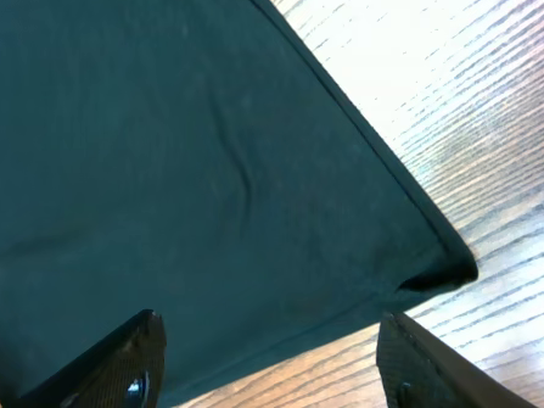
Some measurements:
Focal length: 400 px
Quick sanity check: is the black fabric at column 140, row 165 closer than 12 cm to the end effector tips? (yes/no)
no

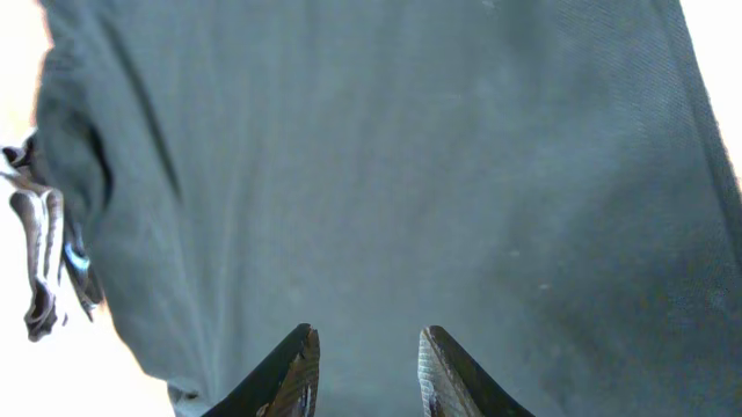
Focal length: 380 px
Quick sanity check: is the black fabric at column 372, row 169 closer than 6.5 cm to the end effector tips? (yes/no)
no

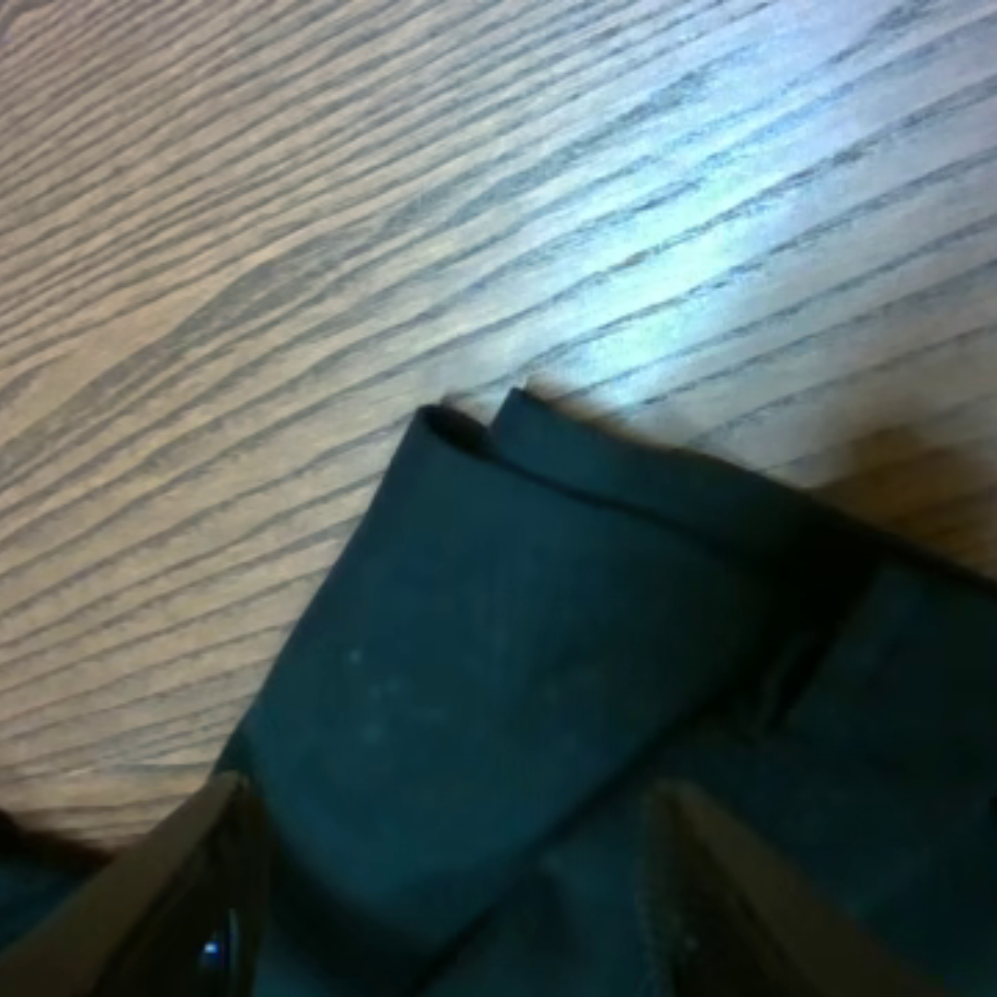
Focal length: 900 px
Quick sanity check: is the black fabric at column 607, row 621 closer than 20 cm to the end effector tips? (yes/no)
yes

